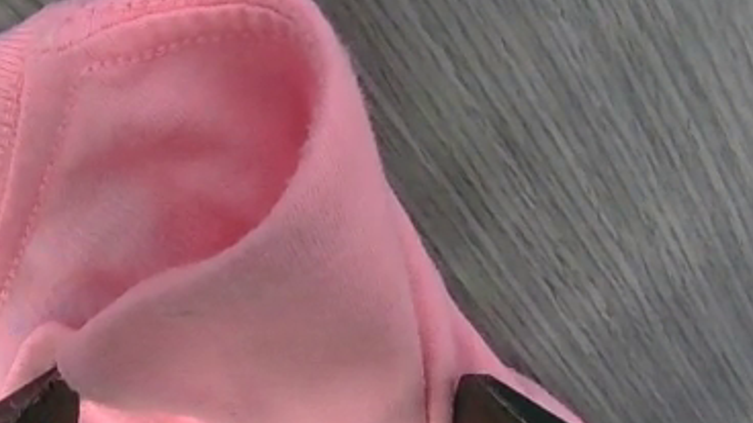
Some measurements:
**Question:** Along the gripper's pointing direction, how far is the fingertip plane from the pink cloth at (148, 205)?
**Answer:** Looks like 0.7 in.

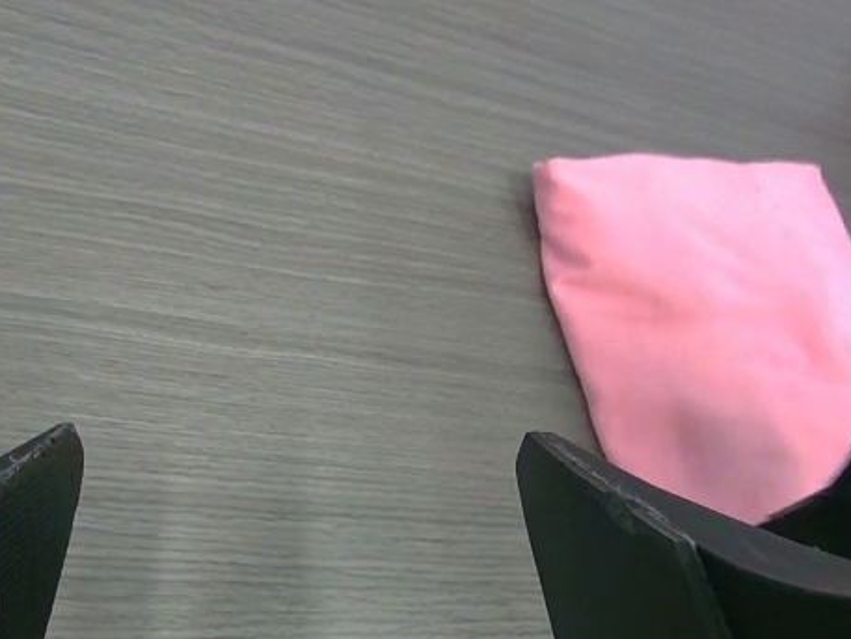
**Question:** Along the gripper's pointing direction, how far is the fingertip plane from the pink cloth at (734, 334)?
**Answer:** Looks like 5.8 in.

